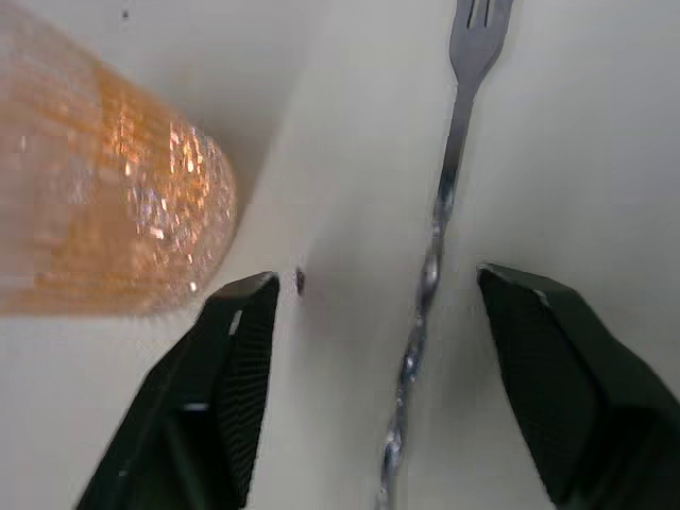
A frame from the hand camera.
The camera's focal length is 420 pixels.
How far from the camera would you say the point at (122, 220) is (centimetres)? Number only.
9.6

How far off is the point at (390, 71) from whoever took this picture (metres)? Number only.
0.121

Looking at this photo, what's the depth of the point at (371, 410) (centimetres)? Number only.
10.4

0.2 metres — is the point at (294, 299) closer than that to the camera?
Yes

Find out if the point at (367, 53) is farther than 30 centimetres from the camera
No

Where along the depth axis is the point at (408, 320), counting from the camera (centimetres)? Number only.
10.5

